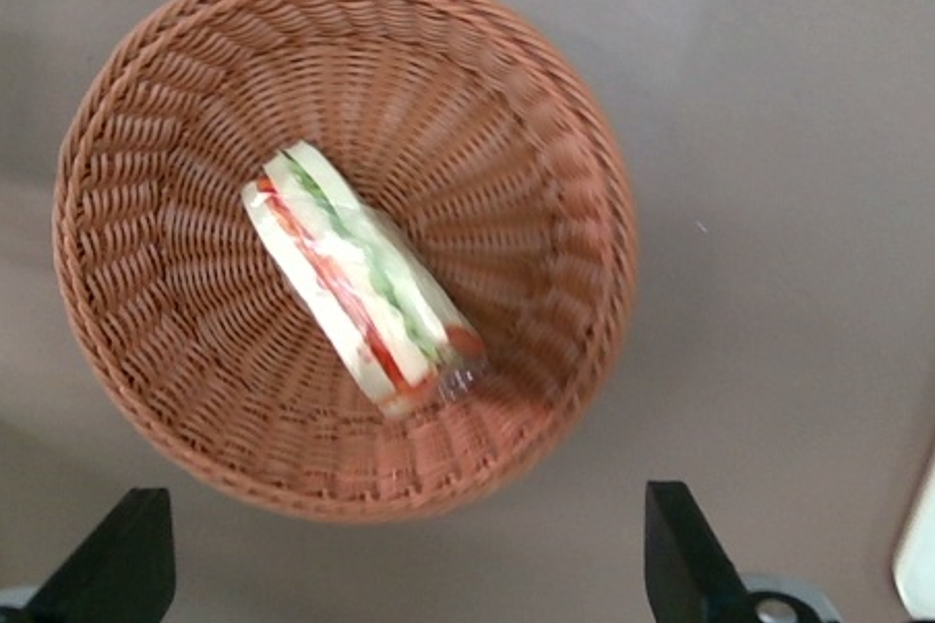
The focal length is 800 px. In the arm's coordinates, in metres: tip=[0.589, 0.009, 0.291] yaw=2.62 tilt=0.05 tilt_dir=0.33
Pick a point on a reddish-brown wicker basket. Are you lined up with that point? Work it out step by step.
Reddish-brown wicker basket: at (437, 98)
Where the gripper would land: (453, 196)
Gap right in the picture ≈ -0.008 m
Gap up in the picture ≈ 0.052 m
Picture right, in the arm's axes = (cos(yaw), sin(yaw)) = (cos(2.62), sin(2.62)) = (-0.867, 0.498)
Picture up, in the arm's axes = (-sin(yaw), cos(yaw)) = (-0.498, -0.867)
Move = gap right × picture right + gap up × picture up = -0.008 × (-0.867, 0.498) + 0.052 × (-0.498, -0.867) = (-0.019, -0.049) m
Target = tip + move = (0.589, 0.009) + (-0.019, -0.049) = (0.570, -0.040) m
Distance to move = √((-0.019)² + (-0.049)²) = 0.053 m
Lined up (within 0.02 m)? 0.053 ≥ 0.02, so no
